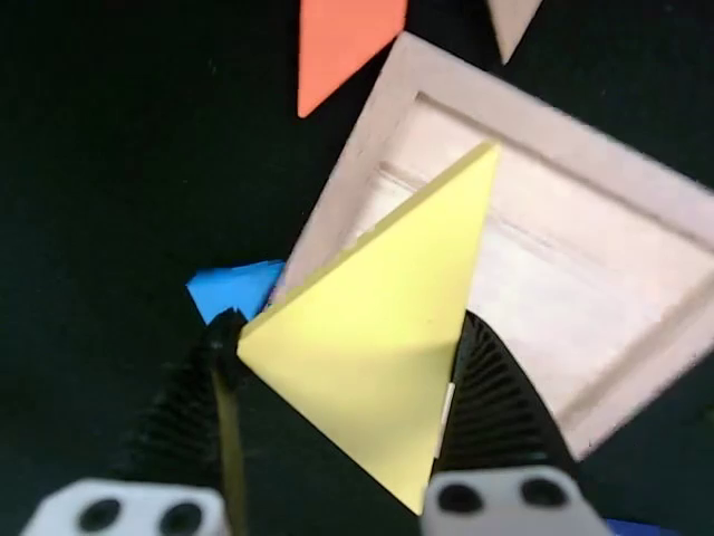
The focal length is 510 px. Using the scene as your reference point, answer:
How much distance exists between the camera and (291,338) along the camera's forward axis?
11.7cm

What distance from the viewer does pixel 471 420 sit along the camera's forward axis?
92 mm

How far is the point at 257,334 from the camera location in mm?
116

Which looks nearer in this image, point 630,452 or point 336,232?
point 336,232

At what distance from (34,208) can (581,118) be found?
0.181 meters

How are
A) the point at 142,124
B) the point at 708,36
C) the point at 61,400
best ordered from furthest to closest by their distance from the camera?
the point at 61,400 → the point at 142,124 → the point at 708,36

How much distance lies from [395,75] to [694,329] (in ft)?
0.425

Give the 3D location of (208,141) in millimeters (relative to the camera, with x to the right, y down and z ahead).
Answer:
(-45, -37, 159)

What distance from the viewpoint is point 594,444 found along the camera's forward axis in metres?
0.200

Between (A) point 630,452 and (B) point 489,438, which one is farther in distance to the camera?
(A) point 630,452

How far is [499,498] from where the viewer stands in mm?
73

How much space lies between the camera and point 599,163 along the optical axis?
5.75 inches

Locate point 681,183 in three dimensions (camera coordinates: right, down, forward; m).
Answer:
(0.095, -0.022, 0.147)

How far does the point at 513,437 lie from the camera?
8.7cm

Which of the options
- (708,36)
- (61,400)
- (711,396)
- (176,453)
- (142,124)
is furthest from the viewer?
(61,400)

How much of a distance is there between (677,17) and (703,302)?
88mm

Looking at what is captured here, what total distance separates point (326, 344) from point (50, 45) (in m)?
0.122

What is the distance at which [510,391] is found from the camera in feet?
0.324

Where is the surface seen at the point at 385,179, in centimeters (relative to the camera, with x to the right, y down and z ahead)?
(1.1, -2.5, 15.7)

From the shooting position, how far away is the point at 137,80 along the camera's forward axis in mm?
152

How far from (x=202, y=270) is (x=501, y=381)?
0.382 ft

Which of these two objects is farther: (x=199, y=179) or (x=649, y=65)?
(x=199, y=179)

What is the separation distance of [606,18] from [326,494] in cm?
21.4
